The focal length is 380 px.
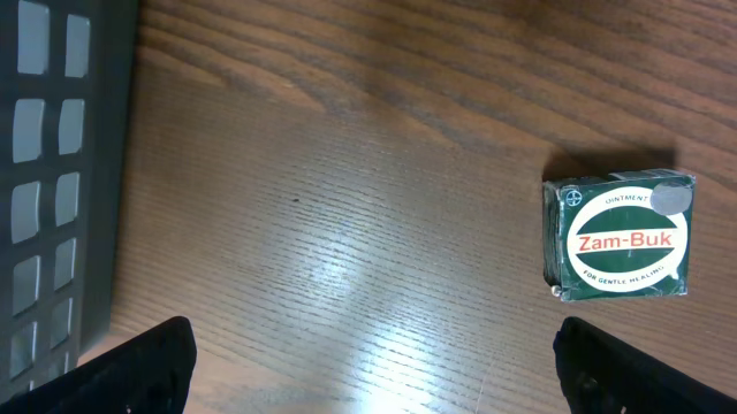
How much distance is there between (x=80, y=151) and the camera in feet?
0.62

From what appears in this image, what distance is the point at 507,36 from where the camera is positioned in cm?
19.2

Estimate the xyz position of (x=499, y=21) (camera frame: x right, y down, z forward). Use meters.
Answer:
(0.066, -0.096, 0.191)

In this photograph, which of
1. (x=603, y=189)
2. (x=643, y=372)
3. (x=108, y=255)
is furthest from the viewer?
(x=108, y=255)

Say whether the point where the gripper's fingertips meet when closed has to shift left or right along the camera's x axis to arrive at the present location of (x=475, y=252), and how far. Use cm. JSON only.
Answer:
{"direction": "right", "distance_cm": 6.2}

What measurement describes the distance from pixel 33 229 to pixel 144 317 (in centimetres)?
10.7

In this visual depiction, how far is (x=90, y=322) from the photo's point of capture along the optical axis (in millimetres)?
234

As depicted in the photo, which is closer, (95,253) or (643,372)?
(643,372)

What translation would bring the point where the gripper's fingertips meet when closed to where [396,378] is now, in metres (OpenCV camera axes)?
(0.018, 0.078, 0.150)

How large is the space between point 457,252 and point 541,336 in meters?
0.07

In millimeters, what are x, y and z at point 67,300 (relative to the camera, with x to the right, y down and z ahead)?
(-170, 51, 206)

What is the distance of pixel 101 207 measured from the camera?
220 mm

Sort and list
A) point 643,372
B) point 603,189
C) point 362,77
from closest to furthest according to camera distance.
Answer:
point 643,372, point 603,189, point 362,77

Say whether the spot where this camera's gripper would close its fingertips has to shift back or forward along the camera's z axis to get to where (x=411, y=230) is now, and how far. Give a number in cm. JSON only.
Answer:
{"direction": "forward", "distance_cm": 12.6}

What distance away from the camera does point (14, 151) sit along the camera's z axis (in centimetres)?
15.3

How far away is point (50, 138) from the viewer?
0.17 meters

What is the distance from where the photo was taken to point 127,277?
250 mm

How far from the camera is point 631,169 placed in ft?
0.66

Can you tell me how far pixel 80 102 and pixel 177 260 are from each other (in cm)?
10.7

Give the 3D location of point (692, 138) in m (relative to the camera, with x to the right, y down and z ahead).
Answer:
(0.168, -0.037, 0.193)

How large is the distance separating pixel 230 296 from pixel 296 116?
0.12 metres

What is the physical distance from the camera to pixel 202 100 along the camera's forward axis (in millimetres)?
217

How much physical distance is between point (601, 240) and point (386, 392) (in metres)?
0.16

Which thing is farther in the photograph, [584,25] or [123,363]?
[584,25]

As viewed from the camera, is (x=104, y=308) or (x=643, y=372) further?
(x=104, y=308)

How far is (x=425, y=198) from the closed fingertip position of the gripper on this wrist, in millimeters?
131

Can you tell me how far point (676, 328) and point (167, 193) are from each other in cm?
31.7
